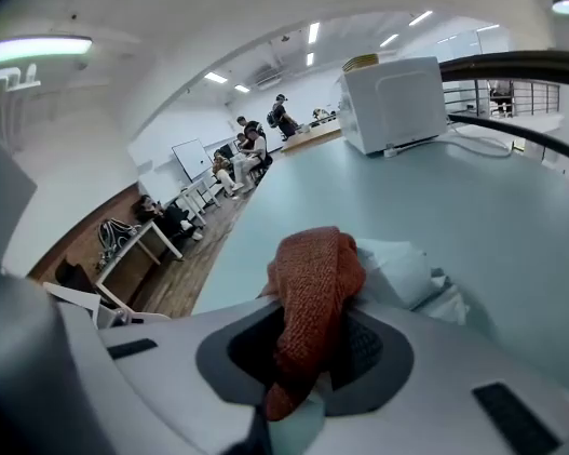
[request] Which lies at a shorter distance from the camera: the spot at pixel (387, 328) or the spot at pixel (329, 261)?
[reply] The spot at pixel (387, 328) is in front.
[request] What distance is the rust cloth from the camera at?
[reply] It's roughly 84 mm from the lens.
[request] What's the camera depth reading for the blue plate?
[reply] I don't see the blue plate anywhere in the frame.
